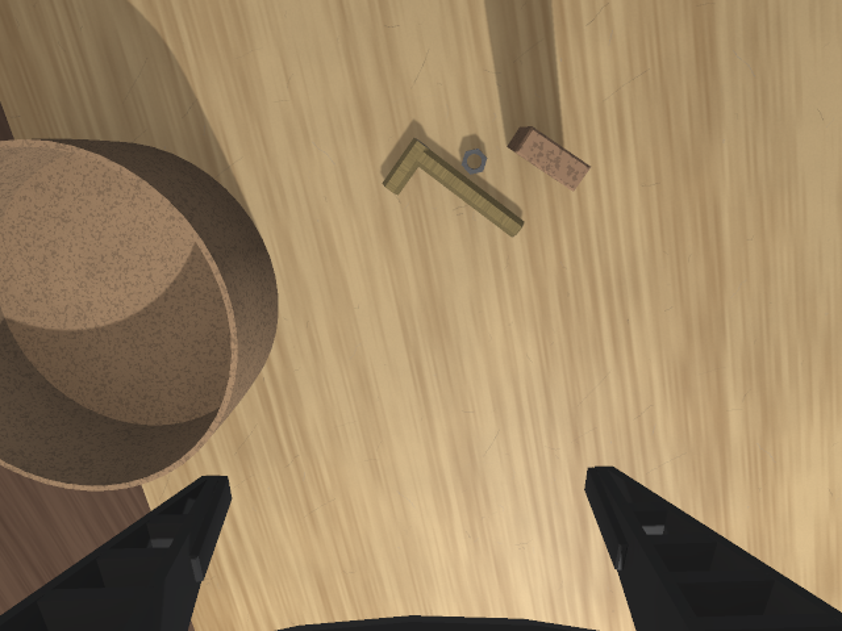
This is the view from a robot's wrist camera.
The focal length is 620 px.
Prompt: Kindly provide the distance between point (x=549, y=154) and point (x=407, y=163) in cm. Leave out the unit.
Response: 8

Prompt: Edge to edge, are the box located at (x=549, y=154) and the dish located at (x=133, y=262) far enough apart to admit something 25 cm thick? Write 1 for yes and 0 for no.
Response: 0

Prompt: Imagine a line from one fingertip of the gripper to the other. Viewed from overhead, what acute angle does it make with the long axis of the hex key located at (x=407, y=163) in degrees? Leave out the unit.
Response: 37

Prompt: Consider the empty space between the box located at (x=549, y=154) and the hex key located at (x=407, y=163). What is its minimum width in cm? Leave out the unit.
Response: 2

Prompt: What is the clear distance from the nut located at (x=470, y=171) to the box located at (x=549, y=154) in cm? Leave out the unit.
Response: 1

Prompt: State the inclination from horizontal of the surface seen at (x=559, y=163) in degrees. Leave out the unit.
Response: 0

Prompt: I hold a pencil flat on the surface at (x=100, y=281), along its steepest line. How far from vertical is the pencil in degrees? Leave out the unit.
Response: 90

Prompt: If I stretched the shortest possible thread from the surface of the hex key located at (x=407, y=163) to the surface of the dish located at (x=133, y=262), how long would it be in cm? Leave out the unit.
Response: 6

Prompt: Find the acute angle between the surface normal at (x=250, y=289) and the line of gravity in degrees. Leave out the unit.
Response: 89

